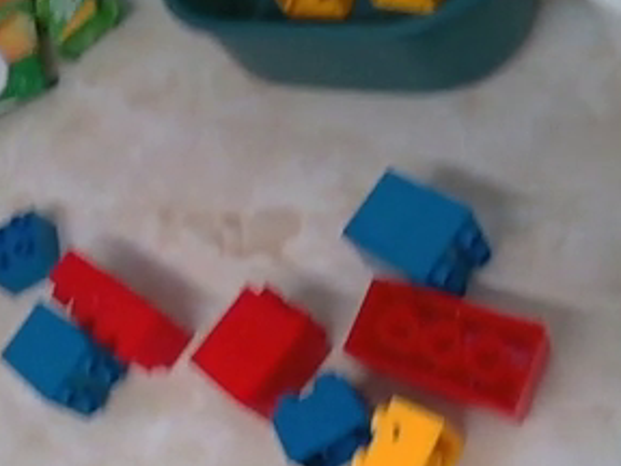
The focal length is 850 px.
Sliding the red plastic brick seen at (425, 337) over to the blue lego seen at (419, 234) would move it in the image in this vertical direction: up.
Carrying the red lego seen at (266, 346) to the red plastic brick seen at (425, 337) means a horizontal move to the right in the frame.
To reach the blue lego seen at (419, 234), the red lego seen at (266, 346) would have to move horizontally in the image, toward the right.
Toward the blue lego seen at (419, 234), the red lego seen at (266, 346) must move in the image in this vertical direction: up.
